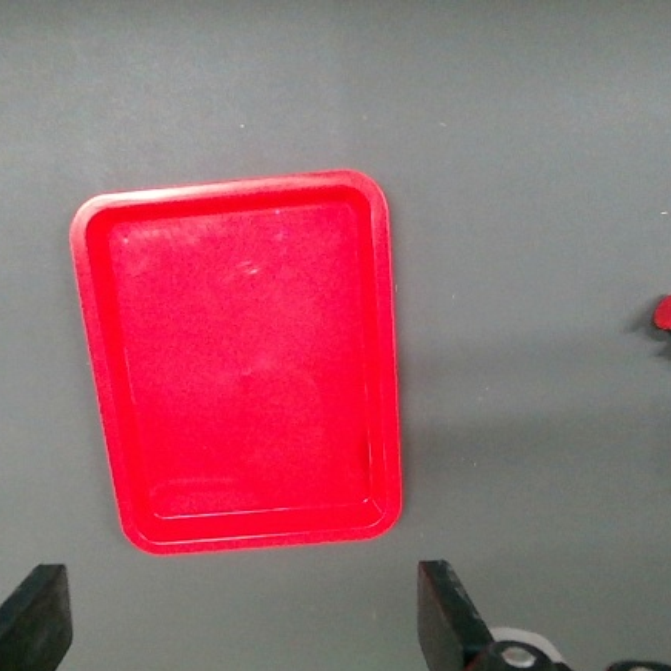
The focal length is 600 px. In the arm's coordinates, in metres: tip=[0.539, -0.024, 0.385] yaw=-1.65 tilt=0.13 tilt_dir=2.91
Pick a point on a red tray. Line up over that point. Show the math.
Red tray: at (236, 299)
Spot straight below the gripper: (280, 351)
Gap right in the picture ≈ -0.038 m
Gap up in the picture ≈ 0.048 m
Picture right, in the arm's axes = (cos(yaw), sin(yaw)) = (cos(-1.65), sin(-1.65)) = (-0.079, -0.997)
Picture up, in the arm's axes = (-sin(yaw), cos(yaw)) = (0.997, -0.079)
Move = gap right × picture right + gap up × picture up = -0.038 × (-0.079, -0.997) + 0.048 × (0.997, -0.079) = (0.051, 0.034) m
New position = tip + move = (0.539, -0.024) + (0.051, 0.034) = (0.590, 0.010) m
Length of the move = √(0.051² + 0.034²) = 0.061 m
Lined up before moving (within 0.02 m)? 0.061 ≥ 0.02, so no
